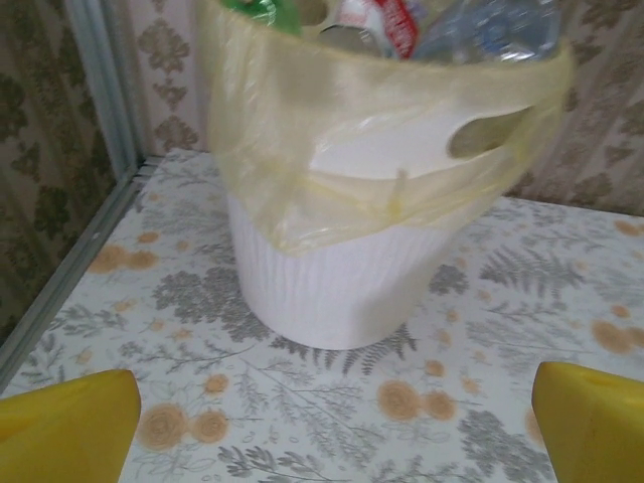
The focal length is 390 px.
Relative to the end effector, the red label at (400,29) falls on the right.
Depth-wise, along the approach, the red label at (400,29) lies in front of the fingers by 10 inches.
